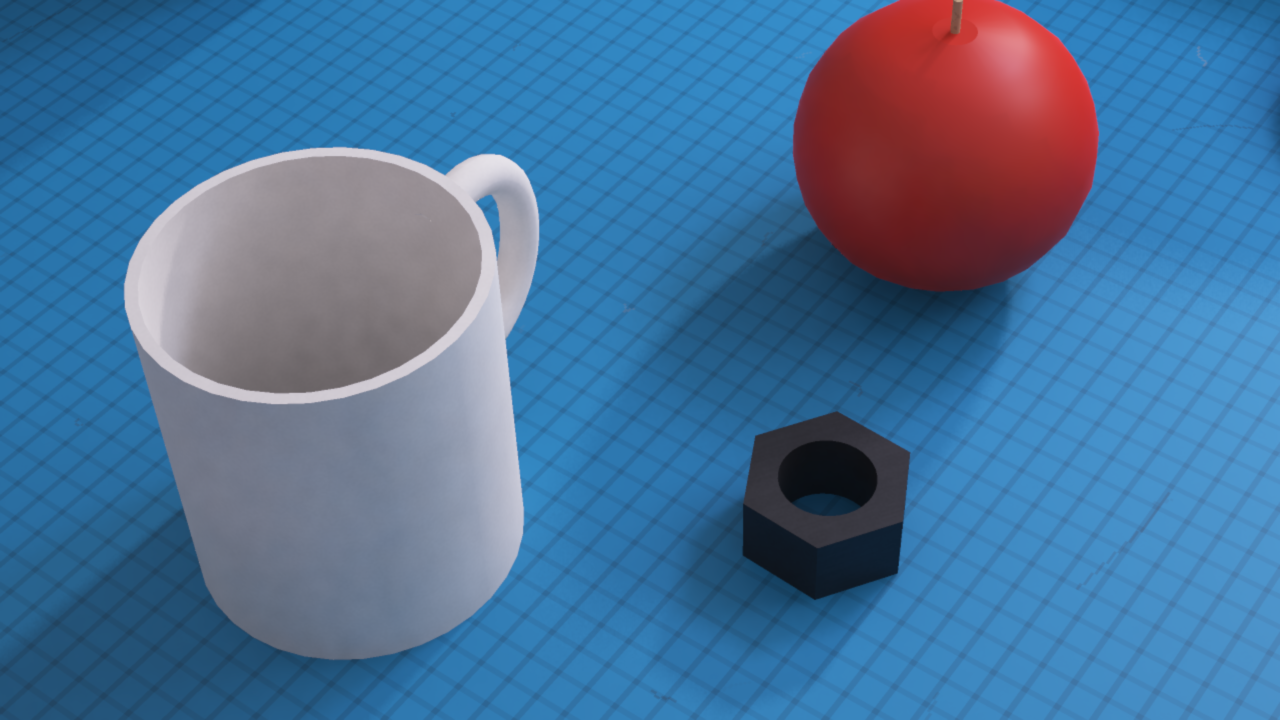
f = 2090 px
Question: How far do you reckon the mug located at x=361, y=466 is from the nut located at x=825, y=469 in meters? Answer in JSON.
Answer: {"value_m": 0.13}

Question: How far from the camera would you say the mug located at x=361, y=466 is in meters? Answer in JSON.
Answer: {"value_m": 0.45}

Question: Estimate depth: the spot at x=493, y=213. [meters] Answer in JSON.
Answer: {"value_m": 0.61}

Question: Please compare the spot at x=269, y=658 and the spot at x=182, y=57 and say which is nearer to the camera. Answer in JSON.
Answer: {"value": "spot at x=269, y=658"}

Question: Is the spot at x=148, y=221 further away from the camera than the nut located at x=825, y=469? Answer in JSON.
Answer: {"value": true}

Question: From where this photo was taken, how far away is the spot at x=802, y=634 in meters? Answer in JSON.
Answer: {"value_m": 0.50}

Question: From the camera, how far is the spot at x=317, y=317 in meters? Answer in JSON.
Answer: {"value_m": 0.53}

